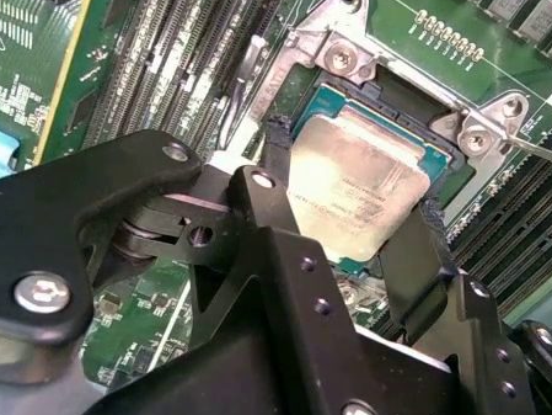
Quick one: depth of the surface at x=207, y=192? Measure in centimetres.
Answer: The distance from the camera to the surface at x=207, y=192 is 11.1 cm.
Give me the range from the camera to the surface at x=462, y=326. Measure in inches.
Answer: The surface at x=462, y=326 is at a depth of 3.8 in.
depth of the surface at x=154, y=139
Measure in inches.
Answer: The camera sees the surface at x=154, y=139 at a depth of 4.3 in.
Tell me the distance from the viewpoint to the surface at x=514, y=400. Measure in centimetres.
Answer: The surface at x=514, y=400 sits 7.9 cm from the camera.
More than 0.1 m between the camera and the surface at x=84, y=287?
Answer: no
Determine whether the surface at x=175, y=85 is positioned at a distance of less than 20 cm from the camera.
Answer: yes
